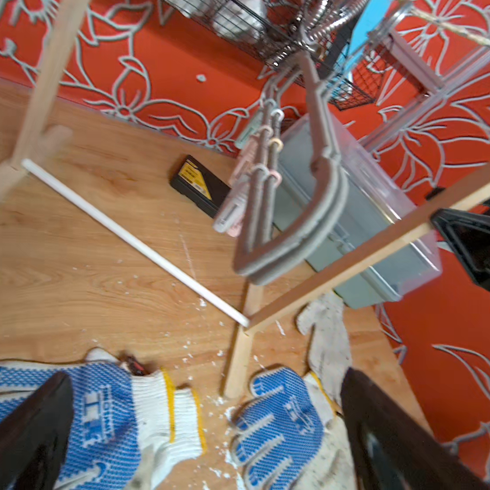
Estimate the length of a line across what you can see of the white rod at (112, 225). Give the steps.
Real size: about 41.7 cm
Edges: (23, 160), (247, 324)
Size in pixels = sqrt((247 - 23)^2 + (324 - 160)^2) = 278 px
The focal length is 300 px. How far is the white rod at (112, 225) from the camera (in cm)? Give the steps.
Distance from the camera = focal length * real size / size in pixels = 300 * 41.7 / 278 = 45.0 cm
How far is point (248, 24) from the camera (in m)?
0.378
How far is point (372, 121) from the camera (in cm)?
82.8
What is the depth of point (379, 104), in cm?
78.0
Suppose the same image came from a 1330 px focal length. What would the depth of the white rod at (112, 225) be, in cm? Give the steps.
Distance from the camera = focal length * real size / size in pixels = 1330 * 41.7 / 278 = 199.5 cm
